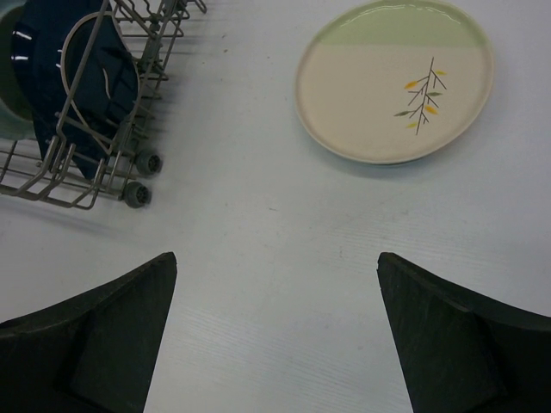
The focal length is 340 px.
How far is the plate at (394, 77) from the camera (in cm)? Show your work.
Actual span ~ 21.0 cm
Edges: (295, 82), (492, 82)
Apparent span = 492 - 295 = 197 px
Distance from the camera = focal length * actual span / apparent span = 340 * 21.0 / 197 = 36.2 cm
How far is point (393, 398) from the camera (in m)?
0.324
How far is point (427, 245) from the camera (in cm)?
34.8
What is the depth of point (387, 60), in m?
0.395
